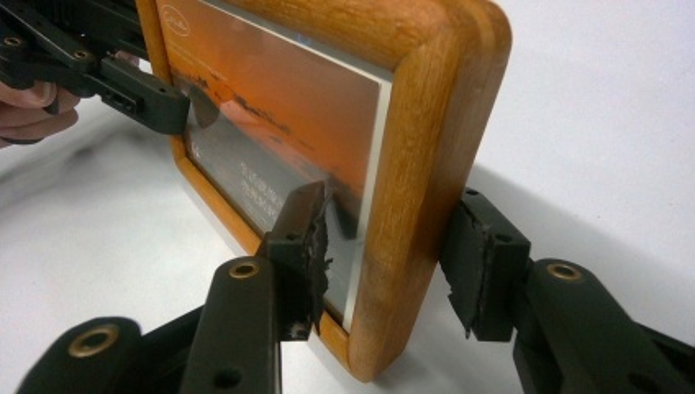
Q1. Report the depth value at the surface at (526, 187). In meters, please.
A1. 0.165 m.

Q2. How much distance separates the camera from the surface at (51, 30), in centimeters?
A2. 16.1 cm.

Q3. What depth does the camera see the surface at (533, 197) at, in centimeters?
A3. 16.1 cm.

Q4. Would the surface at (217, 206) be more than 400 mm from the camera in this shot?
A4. No.

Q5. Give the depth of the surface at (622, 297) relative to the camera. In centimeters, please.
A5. 12.9 cm.

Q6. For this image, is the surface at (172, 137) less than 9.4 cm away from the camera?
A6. No.

